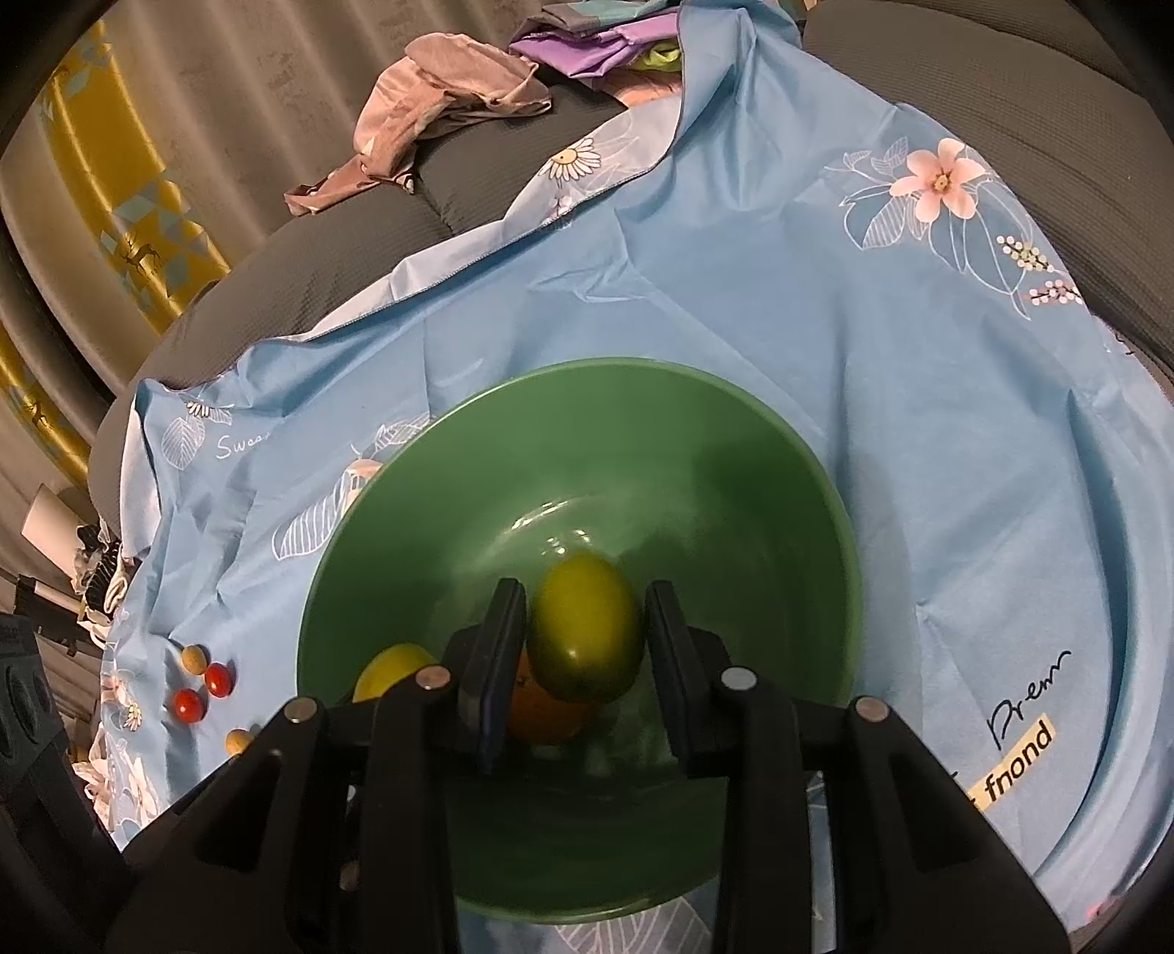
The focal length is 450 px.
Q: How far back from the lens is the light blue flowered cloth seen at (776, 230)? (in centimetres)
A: 37 centimetres.
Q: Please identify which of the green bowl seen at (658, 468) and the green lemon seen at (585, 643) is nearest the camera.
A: The green lemon.
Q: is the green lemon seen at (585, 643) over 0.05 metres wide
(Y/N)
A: N.
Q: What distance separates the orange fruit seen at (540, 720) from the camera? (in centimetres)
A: 13 centimetres.
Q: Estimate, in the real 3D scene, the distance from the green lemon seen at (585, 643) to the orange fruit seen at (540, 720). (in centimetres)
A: 6 centimetres.
